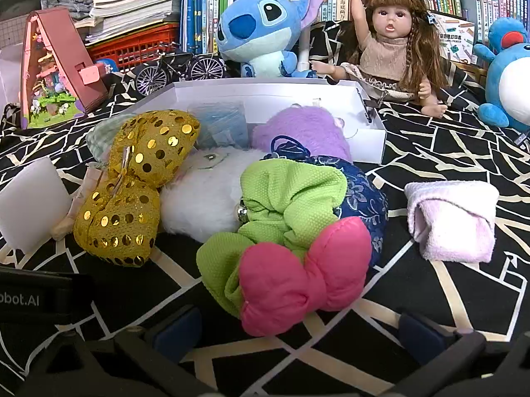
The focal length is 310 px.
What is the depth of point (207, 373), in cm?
12.9
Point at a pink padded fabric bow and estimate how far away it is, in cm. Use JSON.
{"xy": [281, 290], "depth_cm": 12.5}
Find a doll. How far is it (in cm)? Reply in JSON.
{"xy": [397, 36], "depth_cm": 42.3}
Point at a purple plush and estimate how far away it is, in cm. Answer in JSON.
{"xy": [311, 125], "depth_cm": 23.5}
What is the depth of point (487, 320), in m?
0.15
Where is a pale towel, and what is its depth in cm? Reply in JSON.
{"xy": [450, 215], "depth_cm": 17.7}
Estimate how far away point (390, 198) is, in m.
0.25
